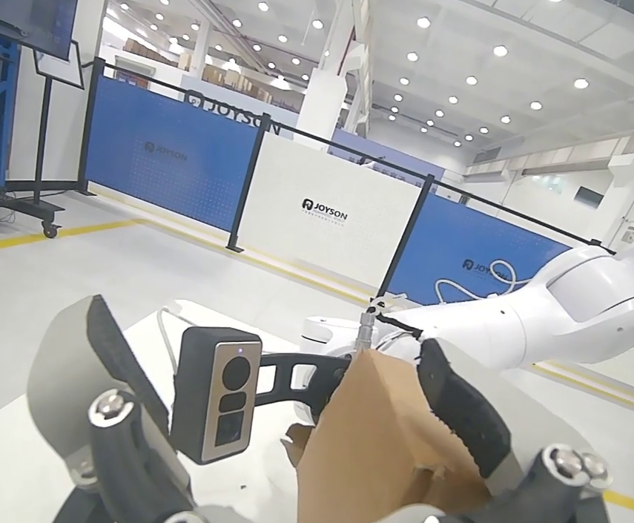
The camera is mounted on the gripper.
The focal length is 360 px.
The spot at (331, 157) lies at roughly 294.1 centimetres from the camera.
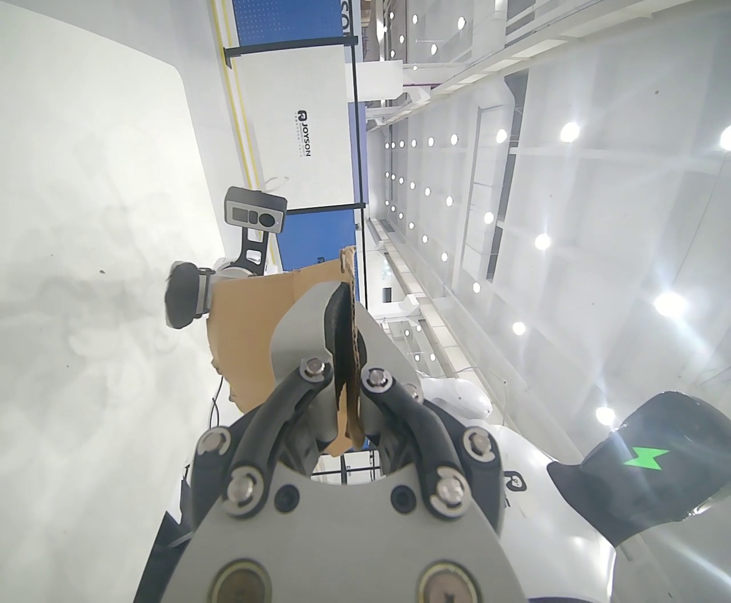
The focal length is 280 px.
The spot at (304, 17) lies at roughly 212.6 centimetres from the camera.
